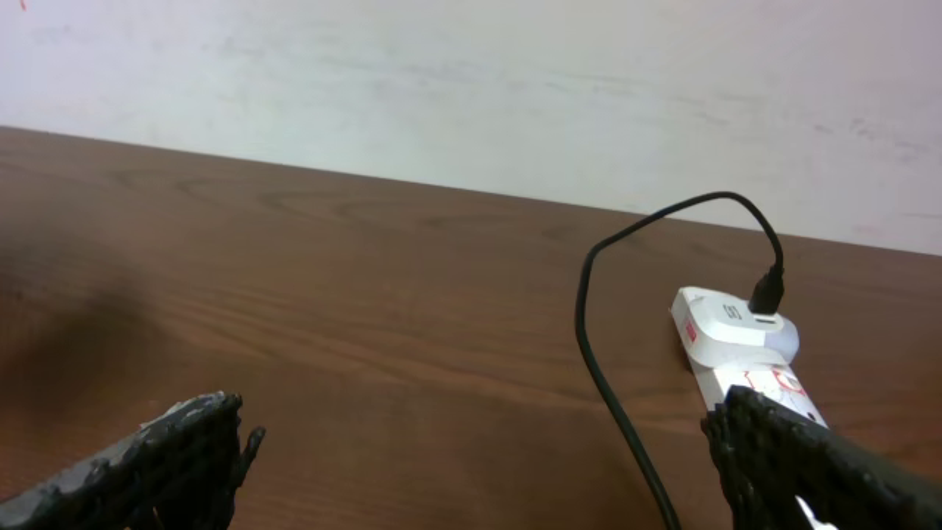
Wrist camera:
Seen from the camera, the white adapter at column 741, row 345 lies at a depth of 12.4 inches.
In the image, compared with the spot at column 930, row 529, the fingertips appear higher.
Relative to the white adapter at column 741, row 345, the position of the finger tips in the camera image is lower.
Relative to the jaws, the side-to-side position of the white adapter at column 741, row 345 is 7.1 inches right.
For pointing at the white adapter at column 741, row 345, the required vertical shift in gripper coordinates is down.
